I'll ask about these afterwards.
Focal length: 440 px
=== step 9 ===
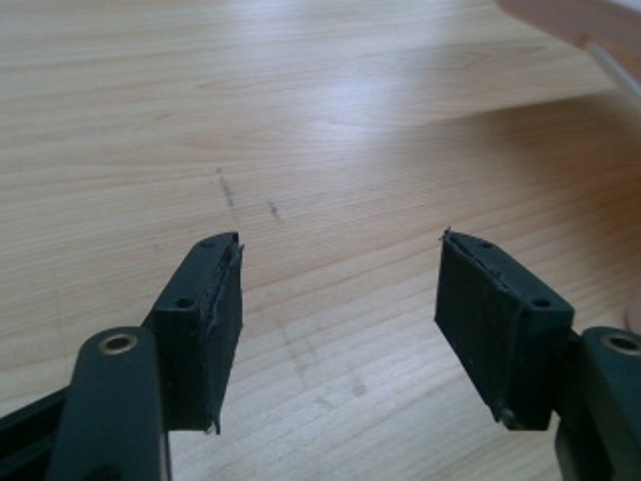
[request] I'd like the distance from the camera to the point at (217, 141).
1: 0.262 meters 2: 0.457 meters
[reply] 1
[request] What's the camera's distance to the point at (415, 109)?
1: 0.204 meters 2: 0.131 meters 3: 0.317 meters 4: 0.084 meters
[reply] 3
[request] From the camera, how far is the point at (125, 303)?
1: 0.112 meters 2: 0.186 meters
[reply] 2
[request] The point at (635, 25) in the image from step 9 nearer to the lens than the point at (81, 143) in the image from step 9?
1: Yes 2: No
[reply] 1
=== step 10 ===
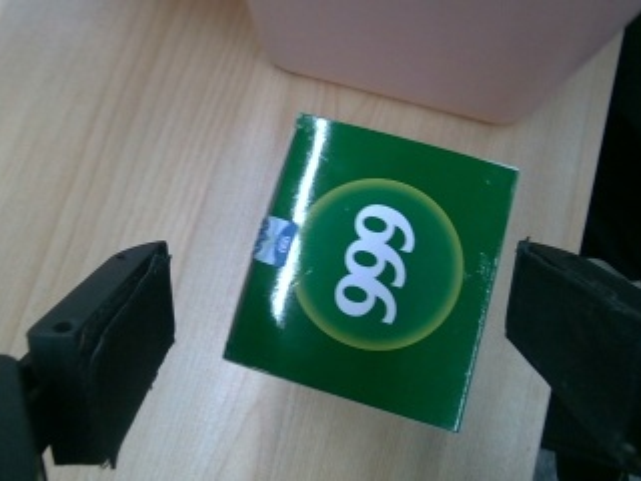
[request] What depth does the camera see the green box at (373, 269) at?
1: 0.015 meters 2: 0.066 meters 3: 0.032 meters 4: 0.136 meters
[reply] 4
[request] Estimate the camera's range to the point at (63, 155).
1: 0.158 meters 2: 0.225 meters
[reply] 2
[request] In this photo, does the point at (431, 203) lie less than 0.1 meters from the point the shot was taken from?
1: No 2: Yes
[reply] 1
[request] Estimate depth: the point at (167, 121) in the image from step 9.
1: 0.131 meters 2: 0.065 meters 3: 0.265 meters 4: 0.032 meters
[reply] 3
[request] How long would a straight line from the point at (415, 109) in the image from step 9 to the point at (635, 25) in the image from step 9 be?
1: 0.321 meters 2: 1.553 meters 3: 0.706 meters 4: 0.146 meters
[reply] 4
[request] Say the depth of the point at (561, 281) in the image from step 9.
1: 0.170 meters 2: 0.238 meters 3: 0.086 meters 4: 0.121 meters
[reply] 2
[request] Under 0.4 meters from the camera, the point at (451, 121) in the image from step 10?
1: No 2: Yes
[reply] 2
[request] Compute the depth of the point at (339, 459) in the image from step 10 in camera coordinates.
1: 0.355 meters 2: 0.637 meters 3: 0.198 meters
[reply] 3
